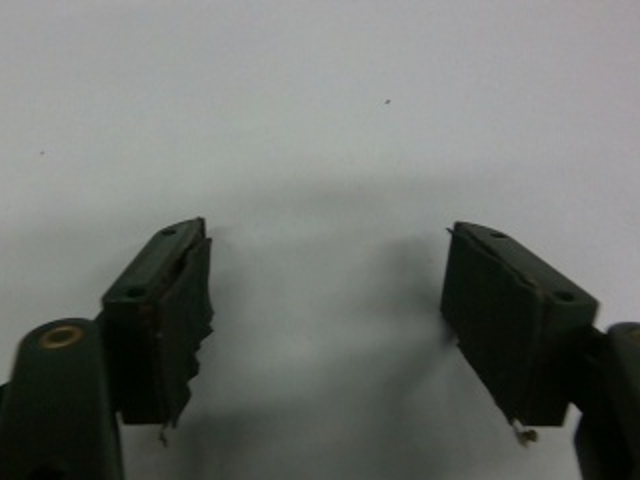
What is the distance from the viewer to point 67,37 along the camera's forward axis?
144mm

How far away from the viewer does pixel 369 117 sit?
5.43 inches

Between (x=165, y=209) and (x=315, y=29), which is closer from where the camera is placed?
(x=165, y=209)

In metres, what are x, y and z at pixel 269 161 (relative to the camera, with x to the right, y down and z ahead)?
(-0.015, -0.023, 0.128)

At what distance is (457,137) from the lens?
140 millimetres

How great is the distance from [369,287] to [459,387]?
33 millimetres

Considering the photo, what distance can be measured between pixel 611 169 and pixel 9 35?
0.203m

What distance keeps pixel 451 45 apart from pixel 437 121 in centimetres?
3.4

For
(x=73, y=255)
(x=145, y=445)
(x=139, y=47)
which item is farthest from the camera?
(x=139, y=47)

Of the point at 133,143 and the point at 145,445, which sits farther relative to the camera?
the point at 133,143

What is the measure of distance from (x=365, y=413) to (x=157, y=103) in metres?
0.110

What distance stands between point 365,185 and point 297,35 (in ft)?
0.200

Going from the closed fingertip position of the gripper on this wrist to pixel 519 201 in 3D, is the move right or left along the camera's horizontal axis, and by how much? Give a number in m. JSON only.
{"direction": "right", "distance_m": 0.057}

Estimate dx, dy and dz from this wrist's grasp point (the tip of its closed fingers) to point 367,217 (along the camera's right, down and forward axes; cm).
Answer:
(1.2, -0.9, 1.3)

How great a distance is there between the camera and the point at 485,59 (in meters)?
0.154

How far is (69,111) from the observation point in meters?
0.132

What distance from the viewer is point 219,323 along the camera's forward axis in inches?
4.35

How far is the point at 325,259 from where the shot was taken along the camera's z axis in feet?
0.391

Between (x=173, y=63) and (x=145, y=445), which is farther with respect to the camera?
(x=173, y=63)

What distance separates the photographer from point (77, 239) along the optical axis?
0.379 ft

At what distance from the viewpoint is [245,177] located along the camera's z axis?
12.6 centimetres

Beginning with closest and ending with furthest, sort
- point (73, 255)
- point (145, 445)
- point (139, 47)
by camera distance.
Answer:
1. point (145, 445)
2. point (73, 255)
3. point (139, 47)

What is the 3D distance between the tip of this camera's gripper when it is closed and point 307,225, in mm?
13

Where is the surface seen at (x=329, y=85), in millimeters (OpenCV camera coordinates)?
(3, -50, 141)

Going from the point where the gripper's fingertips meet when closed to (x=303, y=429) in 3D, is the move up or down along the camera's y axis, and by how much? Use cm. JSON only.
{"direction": "down", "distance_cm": 4.3}

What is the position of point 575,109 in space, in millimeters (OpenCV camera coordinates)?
(83, -43, 148)

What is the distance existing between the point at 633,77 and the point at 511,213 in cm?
7.4
